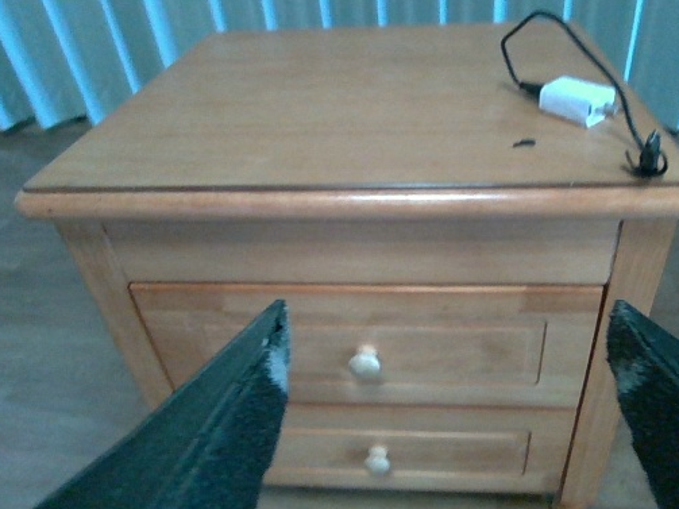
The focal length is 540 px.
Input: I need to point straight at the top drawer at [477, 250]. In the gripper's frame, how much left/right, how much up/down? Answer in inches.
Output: The gripper should go 2.0 inches right and 6.3 inches down.
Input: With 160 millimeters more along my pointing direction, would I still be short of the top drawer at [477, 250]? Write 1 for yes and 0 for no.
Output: 1
